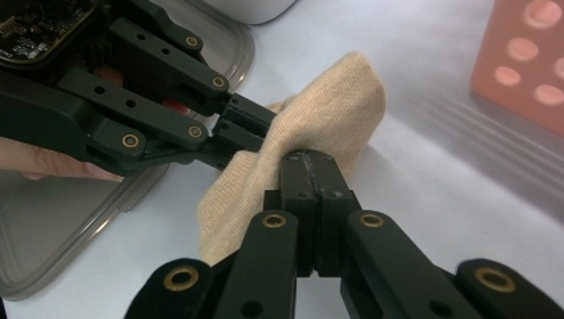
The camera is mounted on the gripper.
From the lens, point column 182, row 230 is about 6.3 in away.
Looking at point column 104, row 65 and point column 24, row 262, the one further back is point column 24, row 262.
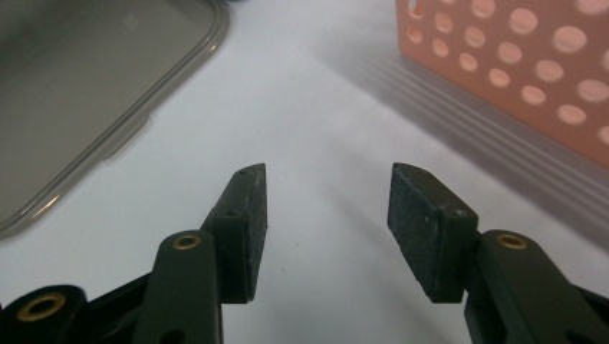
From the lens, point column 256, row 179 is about 3.7 in away.
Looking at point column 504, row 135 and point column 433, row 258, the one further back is point column 504, row 135.
